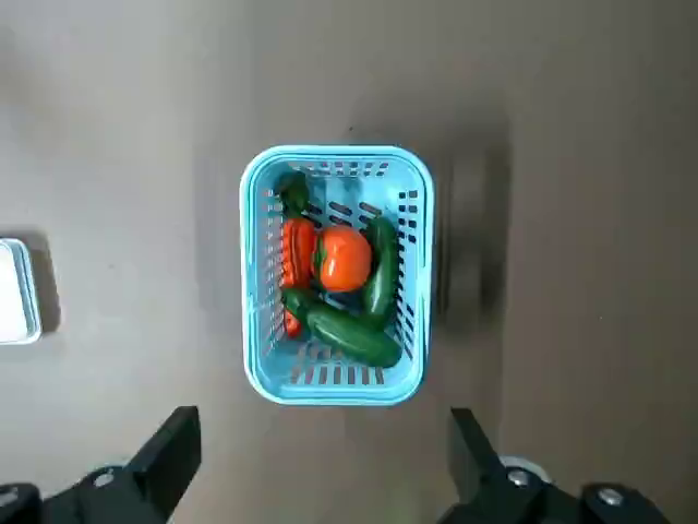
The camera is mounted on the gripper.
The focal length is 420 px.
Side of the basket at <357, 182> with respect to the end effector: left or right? right
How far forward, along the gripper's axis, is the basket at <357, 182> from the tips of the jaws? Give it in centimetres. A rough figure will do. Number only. 43
